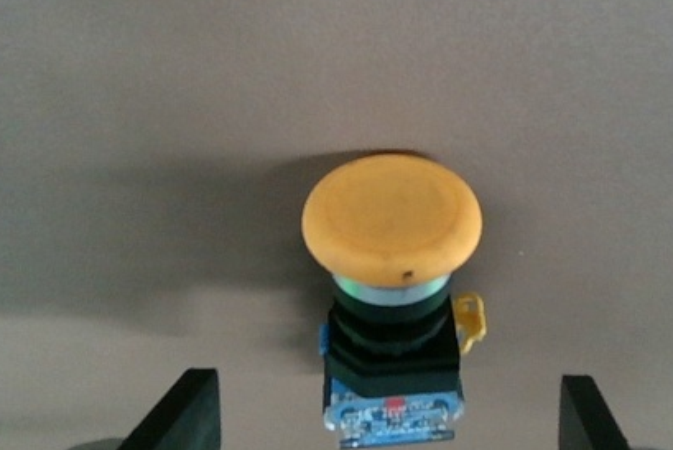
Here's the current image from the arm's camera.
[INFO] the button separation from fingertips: 5.7 centimetres
